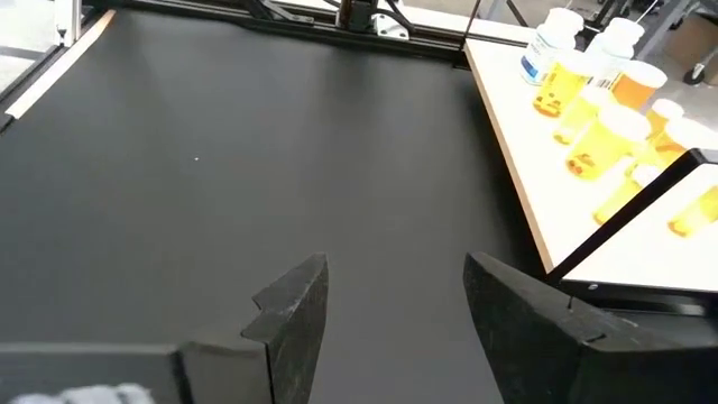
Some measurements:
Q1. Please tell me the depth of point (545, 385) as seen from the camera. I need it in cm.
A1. 6.7 centimeters.

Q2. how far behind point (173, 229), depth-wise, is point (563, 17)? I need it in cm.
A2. 12.7 centimeters.

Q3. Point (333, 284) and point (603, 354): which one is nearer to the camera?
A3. Point (603, 354).

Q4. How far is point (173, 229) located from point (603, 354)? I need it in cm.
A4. 32.3 centimeters.

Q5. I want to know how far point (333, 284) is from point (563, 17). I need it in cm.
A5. 42.1 centimeters.

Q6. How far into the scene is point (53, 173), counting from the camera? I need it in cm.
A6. 32.5 centimeters.

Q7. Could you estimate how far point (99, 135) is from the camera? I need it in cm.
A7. 36.1 centimeters.

